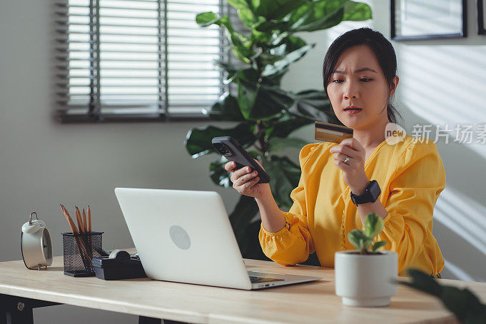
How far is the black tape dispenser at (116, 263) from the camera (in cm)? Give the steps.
Edges: (92, 266), (141, 263)
Real span parallel to the image plane ≈ 8.2 cm
Span in pixels = sqrt((141 - 92)^2 + (266 - 263)^2) = 49 px
Focal length ≈ 1280 px
Distance from the camera = focal length * real span / span in pixels = 1280 * 8.2 / 49 = 214.2 cm
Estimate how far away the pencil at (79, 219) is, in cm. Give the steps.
Edges: (77, 207), (81, 233)
Real span parallel to the image plane ≈ 4.6 cm
Span in pixels = sqrt((81 - 77)^2 + (233 - 207)^2) = 26 px
Distance from the camera = focal length * real span / span in pixels = 1280 * 4.6 / 26 = 226.5 cm
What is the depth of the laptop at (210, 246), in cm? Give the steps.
Edges: (115, 189), (318, 279)
Real span parallel to the image plane ≈ 35.3 cm
Span in pixels = sqrt((318 - 115)^2 + (279 - 189)^2) = 222 px
Distance from the camera = focal length * real span / span in pixels = 1280 * 35.3 / 222 = 203.5 cm
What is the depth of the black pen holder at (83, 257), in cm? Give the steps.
Edges: (83, 234), (83, 277)
Real span parallel to the image plane ≈ 7.5 cm
Span in pixels = 277 - 234 = 43 px
Distance from the camera = focal length * real span / span in pixels = 1280 * 7.5 / 43 = 223.3 cm
